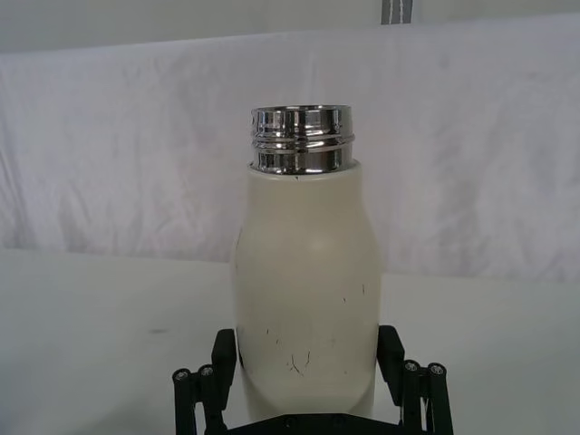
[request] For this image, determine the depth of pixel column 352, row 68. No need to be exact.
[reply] Roughly 46 cm.
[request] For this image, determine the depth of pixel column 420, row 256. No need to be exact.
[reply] Roughly 52 cm.
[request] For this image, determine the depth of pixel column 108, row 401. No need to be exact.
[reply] Roughly 29 cm.
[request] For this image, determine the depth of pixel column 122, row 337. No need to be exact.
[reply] Roughly 37 cm.
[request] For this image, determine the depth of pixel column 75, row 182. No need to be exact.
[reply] Roughly 61 cm.
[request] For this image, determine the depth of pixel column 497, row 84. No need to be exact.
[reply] Roughly 43 cm.
